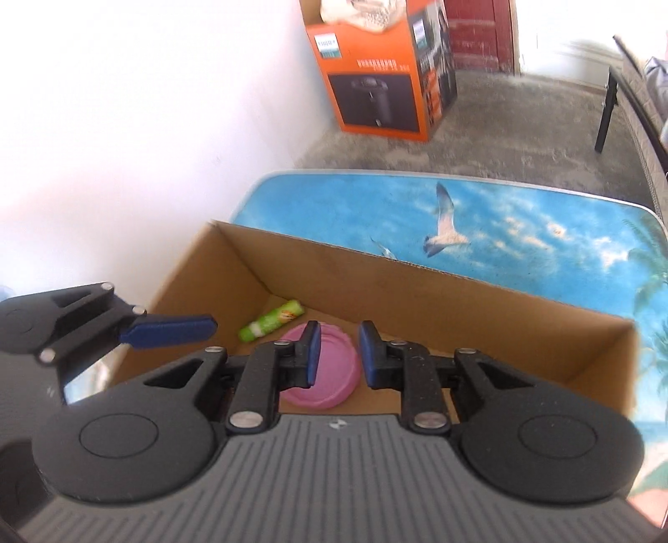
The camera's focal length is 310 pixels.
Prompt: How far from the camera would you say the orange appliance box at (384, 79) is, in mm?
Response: 988 mm

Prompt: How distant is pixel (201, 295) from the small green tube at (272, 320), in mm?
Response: 73 mm

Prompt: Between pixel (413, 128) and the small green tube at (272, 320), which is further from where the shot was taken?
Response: pixel (413, 128)

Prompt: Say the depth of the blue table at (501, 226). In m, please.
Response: 0.300 m

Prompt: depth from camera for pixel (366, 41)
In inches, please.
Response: 34.5 in

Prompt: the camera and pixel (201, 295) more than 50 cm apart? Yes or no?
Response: no

